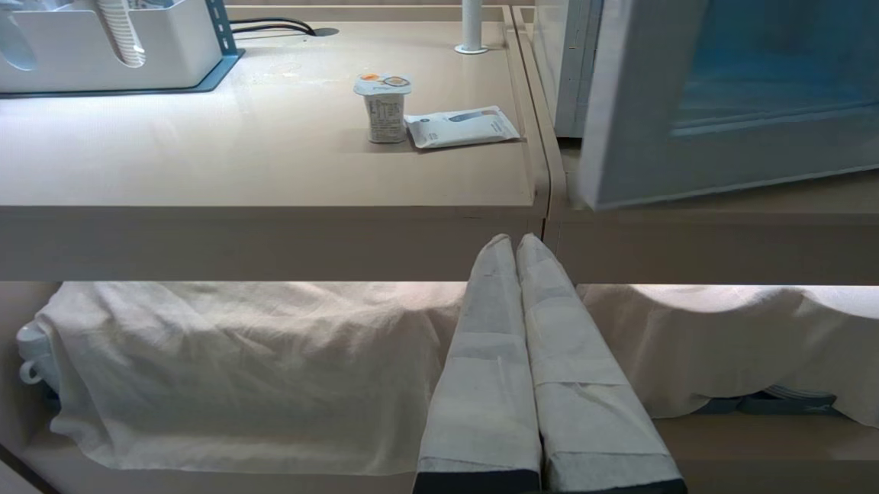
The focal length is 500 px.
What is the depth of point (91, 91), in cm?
68.7
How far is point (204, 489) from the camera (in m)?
0.86
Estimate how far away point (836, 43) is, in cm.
44.4
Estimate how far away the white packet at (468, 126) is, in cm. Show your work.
Physical span ≈ 12.1 cm
Edges: (410, 133), (510, 122)
Span in the image = √((510 − 410)² + (133 − 122)²) = 101 px
Distance from the camera = focal length × physical span ÷ span in the image = 500 × 12.1 ÷ 101 = 59.9 cm
